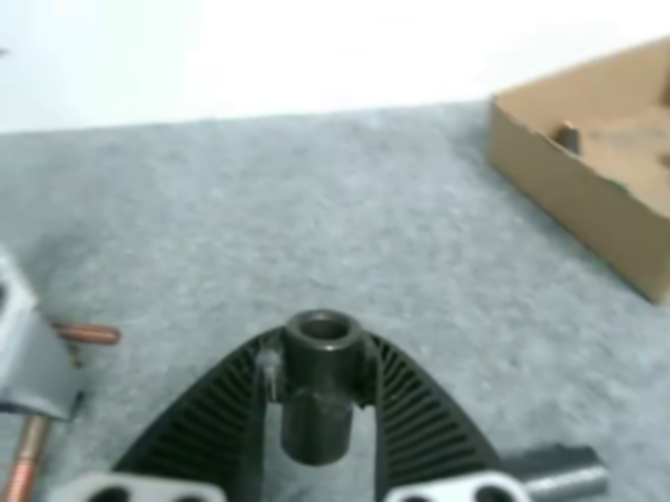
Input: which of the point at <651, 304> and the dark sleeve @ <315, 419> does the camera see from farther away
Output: point at <651, 304>
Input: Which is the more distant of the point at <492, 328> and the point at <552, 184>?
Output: point at <552, 184>
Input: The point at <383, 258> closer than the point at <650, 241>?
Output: No
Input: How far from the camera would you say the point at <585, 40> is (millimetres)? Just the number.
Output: 364
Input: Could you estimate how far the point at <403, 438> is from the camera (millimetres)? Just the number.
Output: 88
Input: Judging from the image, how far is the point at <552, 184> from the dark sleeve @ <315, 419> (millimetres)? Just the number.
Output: 224
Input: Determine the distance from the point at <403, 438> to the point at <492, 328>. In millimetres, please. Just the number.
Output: 162
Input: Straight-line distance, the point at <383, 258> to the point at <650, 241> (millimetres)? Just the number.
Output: 135
